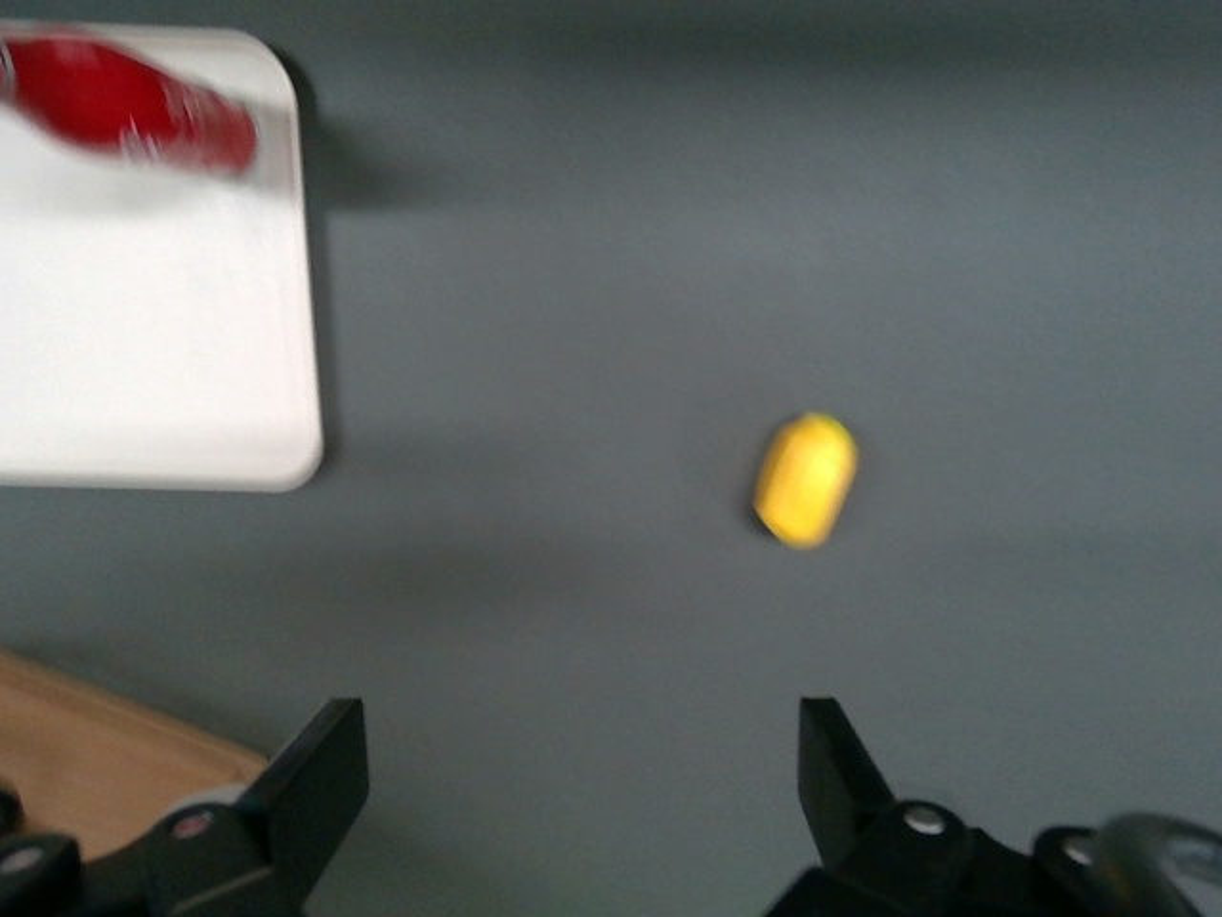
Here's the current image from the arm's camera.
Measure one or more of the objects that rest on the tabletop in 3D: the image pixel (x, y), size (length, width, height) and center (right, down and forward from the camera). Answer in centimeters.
- yellow cylindrical object: [808, 469]; [7.9, 5.1, 4.1]; [11.9, 1.1, 46.2] cm

